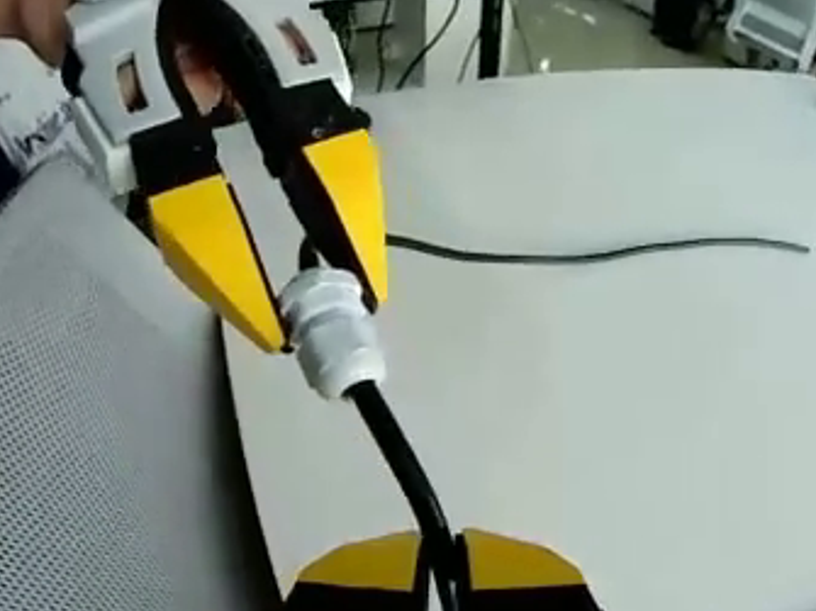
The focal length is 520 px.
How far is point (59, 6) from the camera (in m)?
0.143
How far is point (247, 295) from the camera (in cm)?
12.5
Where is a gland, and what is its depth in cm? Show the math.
Pixel: (330, 339)
Edges: (290, 347), (372, 315)
Size in the image = √((372 − 290)² + (347 − 315)²) = 88 px
True size ≈ 2.2 cm
Distance from the camera = focal length × true size / size in the image = 520 × 2.2 / 88 = 13.0 cm
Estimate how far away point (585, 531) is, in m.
0.248
